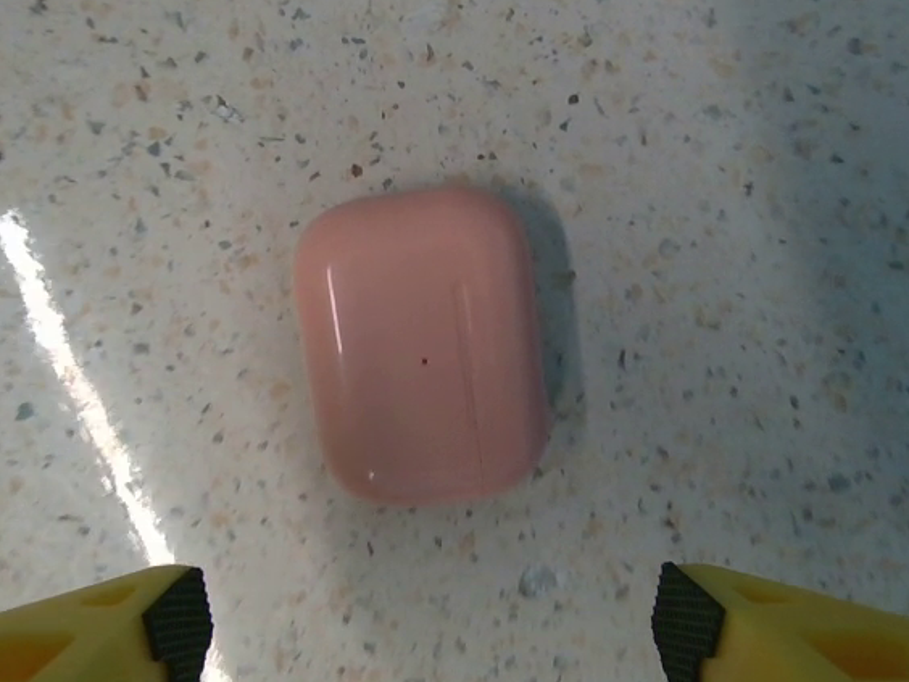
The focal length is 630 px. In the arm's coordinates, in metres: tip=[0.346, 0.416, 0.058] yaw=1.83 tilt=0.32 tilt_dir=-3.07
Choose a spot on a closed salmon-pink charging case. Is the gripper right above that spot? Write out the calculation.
Closed salmon-pink charging case: at (423, 345)
Spot straight below the gripper: (420, 520)
Offset right in the picture ≈ 0.001 m
Offset up in the picture ≈ 0.034 m
Picture right, in the arm's axes = (cos(yaw), sin(yaw)) = (cos(1.83), sin(1.83)) = (-0.256, 0.967)
Picture up, in the arm's axes = (-sin(yaw), cos(yaw)) = (-0.967, -0.256)
Move = offset right × picture right + offset up × picture up = 0.001 × (-0.256, 0.967) + 0.034 × (-0.967, -0.256) = (-0.033, -0.008) m
Target = tip + move = (0.346, 0.416) + (-0.033, -0.008) = (0.313, 0.408) m
Distance to move = √((-0.033)² + (-0.008)²) = 0.034 m
Lined up (within 0.02 m)? 0.034 ≥ 0.02, so no
